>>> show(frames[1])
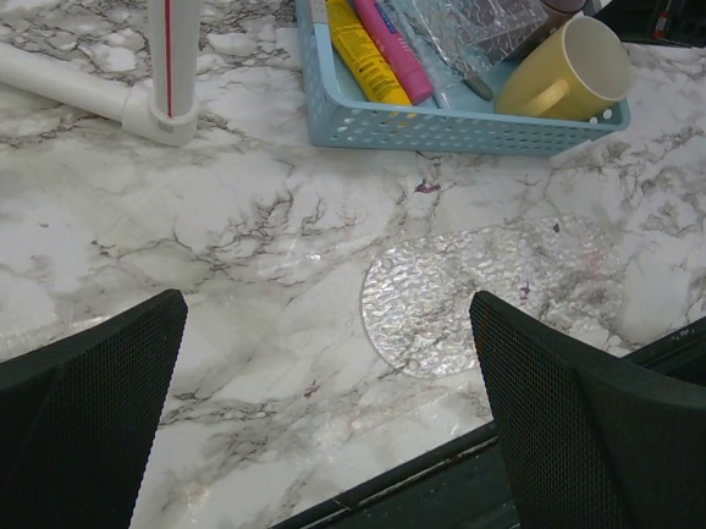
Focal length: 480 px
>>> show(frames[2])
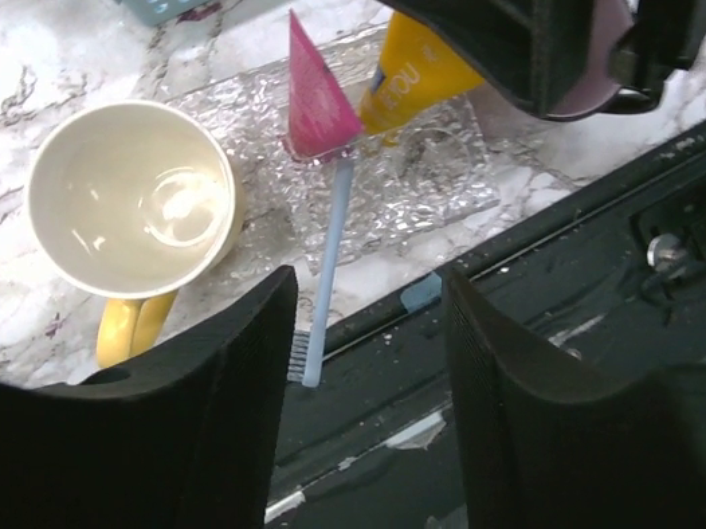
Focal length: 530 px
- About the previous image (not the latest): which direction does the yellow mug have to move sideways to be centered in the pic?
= left
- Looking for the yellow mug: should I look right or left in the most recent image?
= left
